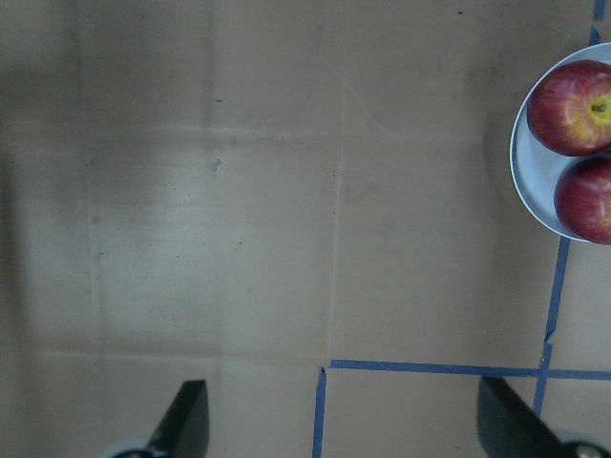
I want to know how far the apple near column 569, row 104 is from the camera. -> 35.4 centimeters.
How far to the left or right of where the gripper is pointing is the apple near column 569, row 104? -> 19.6 centimeters right.
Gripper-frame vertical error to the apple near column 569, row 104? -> 13.8 centimeters up.
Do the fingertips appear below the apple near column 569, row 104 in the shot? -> Yes.
